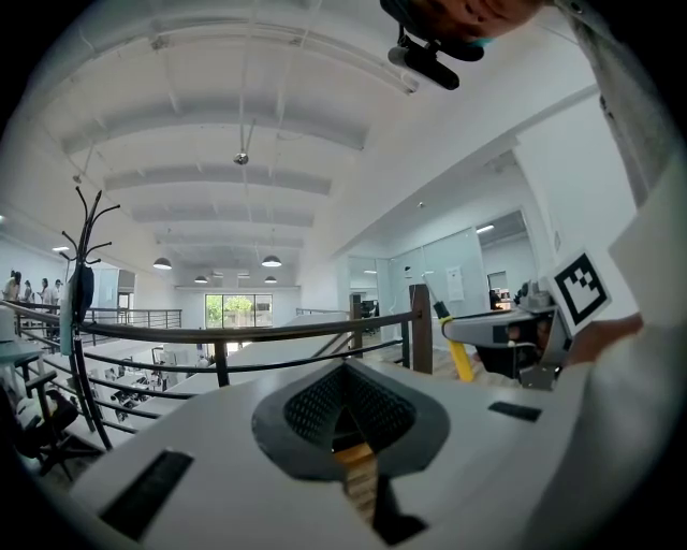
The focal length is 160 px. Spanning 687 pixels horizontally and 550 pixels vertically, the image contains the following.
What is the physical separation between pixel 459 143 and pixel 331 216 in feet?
9.66

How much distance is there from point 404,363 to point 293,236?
5.40 meters

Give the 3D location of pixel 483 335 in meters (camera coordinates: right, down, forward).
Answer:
(0.152, 0.063, 0.138)

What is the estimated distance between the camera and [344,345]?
8.846 ft

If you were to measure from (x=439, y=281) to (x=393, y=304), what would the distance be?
1.58 meters

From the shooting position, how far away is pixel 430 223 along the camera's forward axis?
10.716ft

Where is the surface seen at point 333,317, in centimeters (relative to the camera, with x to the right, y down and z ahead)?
(-17.2, 70.0, 277.6)

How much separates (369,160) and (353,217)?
946 mm

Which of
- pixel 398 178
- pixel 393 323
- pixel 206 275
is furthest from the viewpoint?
pixel 206 275

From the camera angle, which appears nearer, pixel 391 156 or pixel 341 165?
pixel 391 156

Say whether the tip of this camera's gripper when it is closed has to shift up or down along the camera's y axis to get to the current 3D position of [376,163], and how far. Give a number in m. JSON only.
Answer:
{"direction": "up", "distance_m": 1.680}

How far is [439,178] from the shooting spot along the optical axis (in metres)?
1.26

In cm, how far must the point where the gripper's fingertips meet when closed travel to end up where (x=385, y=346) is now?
133.5

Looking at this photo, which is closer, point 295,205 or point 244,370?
point 244,370

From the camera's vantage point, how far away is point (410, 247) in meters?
3.93

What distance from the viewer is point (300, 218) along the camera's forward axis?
15.631 feet

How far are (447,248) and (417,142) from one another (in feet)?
8.07

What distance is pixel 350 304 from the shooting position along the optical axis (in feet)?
9.52

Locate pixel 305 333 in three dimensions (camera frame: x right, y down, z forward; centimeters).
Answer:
(-23.9, 35.6, 98.2)

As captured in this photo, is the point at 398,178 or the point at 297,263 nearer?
the point at 398,178

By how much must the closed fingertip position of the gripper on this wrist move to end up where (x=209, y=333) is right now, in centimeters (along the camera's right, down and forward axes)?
(-78.3, 27.3, 64.9)

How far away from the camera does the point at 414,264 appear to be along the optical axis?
394.4cm

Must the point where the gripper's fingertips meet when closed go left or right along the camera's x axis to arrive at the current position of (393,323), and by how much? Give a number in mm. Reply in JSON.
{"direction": "right", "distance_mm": 426}

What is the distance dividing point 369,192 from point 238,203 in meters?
3.58

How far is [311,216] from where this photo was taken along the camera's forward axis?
4.88 meters

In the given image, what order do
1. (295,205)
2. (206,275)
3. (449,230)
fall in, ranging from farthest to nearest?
(206,275)
(295,205)
(449,230)

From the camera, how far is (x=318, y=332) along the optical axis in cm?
101.9
